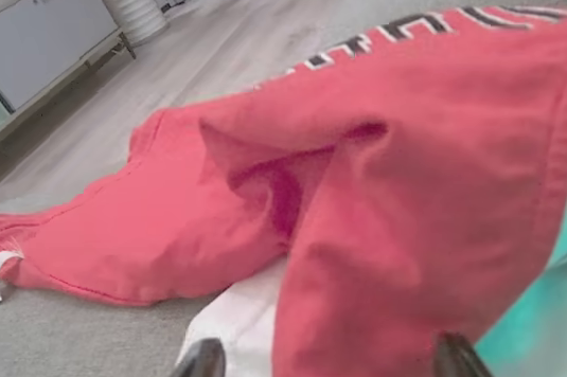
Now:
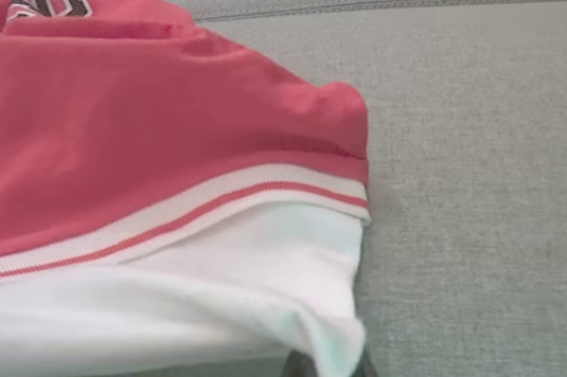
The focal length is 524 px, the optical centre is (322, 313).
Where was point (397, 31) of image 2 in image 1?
out of view
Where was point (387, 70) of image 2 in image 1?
out of view
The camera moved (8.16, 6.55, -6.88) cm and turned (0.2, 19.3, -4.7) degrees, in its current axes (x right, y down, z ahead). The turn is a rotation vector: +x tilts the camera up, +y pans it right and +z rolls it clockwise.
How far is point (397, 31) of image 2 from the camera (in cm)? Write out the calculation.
In image 1: out of view, so can't triangulate
Depth ≈ 29.7 cm
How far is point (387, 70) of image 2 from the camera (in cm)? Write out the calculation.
In image 1: out of view, so can't triangulate
Depth ≈ 25.2 cm
